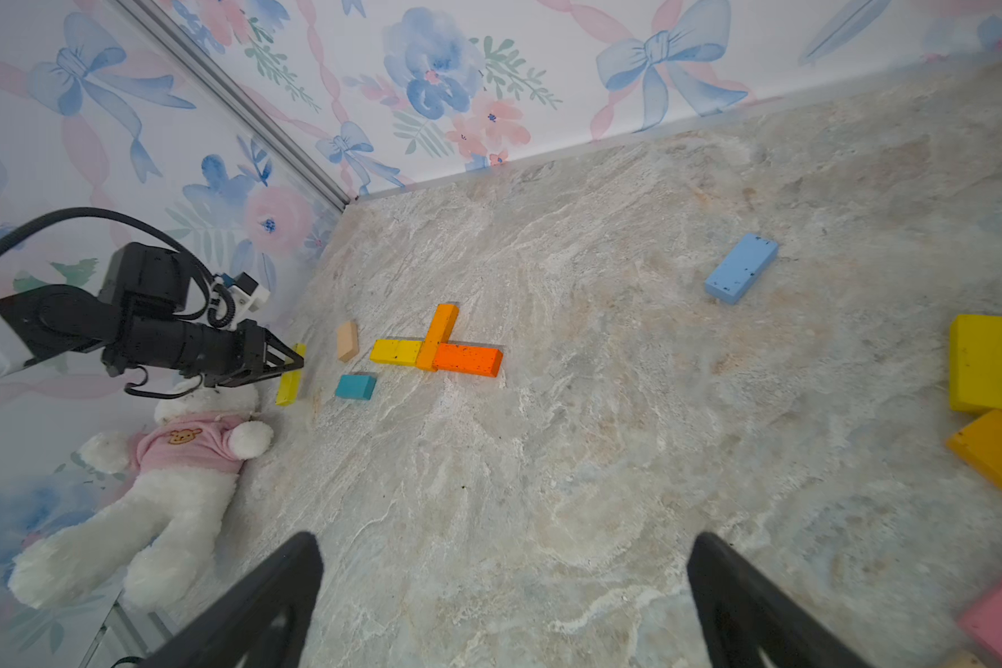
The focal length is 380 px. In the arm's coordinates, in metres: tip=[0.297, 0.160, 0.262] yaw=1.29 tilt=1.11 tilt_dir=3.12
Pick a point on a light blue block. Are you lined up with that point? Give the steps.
Light blue block: pixel (729, 282)
Going straight down, the gripper lands at: (663, 588)
Error right in the picture ≈ 0.107 m
Error up in the picture ≈ 0.221 m
Picture right, in the arm's axes = (cos(yaw), sin(yaw)) = (cos(1.29), sin(1.29)) = (0.277, 0.961)
Picture up, in the arm's axes = (-sin(yaw), cos(yaw)) = (-0.961, 0.277)
Move = error right * picture right + error up * picture up = 0.107 * (0.277, 0.961) + 0.221 * (-0.961, 0.277) = (-0.183, 0.164) m
New position = tip + move = (0.297, 0.160) + (-0.183, 0.164) = (0.114, 0.324) m
Distance to move = sqrt((-0.183)^2 + 0.164^2) = 0.246 m
Lined up (within 0.02 m)? 0.246 >= 0.02, so no
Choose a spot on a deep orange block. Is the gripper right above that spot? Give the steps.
Deep orange block: pixel (470, 359)
Going straight down, the gripper lands at: (663, 588)
Error right in the picture ≈ -0.170 m
Error up in the picture ≈ 0.214 m
Picture right, in the arm's axes = (cos(yaw), sin(yaw)) = (cos(1.29), sin(1.29)) = (0.277, 0.961)
Picture up, in the arm's axes = (-sin(yaw), cos(yaw)) = (-0.961, 0.277)
Move = error right * picture right + error up * picture up = -0.170 * (0.277, 0.961) + 0.214 * (-0.961, 0.277) = (-0.253, -0.104) m
New position = tip + move = (0.297, 0.160) + (-0.253, -0.104) = (0.044, 0.056) m
Distance to move = sqrt((-0.253)^2 + (-0.104)^2) = 0.274 m
Lined up (within 0.02 m)? 0.274 >= 0.02, so no
